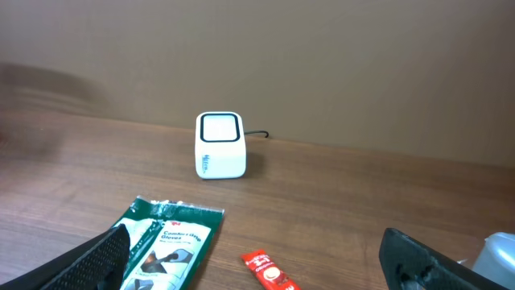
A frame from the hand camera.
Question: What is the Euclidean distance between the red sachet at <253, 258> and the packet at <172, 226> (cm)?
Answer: 11.1 centimetres

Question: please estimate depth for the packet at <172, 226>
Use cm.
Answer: 33.6 centimetres

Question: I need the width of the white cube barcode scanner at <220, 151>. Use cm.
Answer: 8.5 centimetres

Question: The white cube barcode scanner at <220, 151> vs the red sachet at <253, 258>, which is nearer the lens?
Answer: the red sachet

